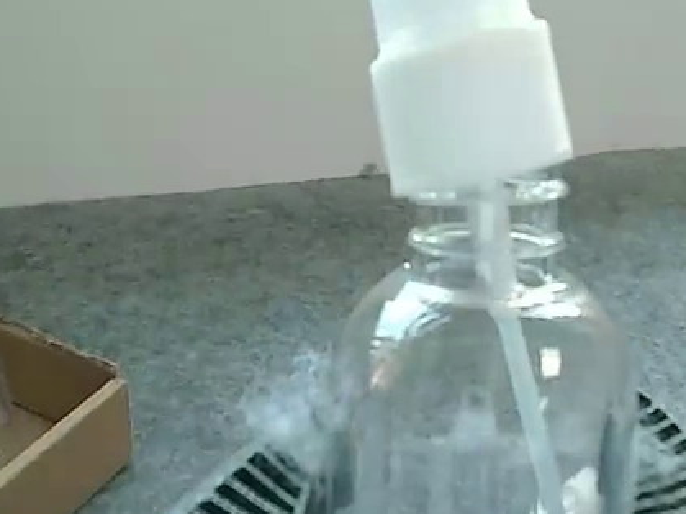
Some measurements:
By my estimate, point 58,10 is 410 mm from the camera.
The camera sees point 370,192 at a depth of 516 mm.
The range from the camera to point 667,144 is 597 mm.
By my estimate, point 297,315 is 387 mm from the camera.
From where the picture was taken, point 464,267 is about 91 mm away.
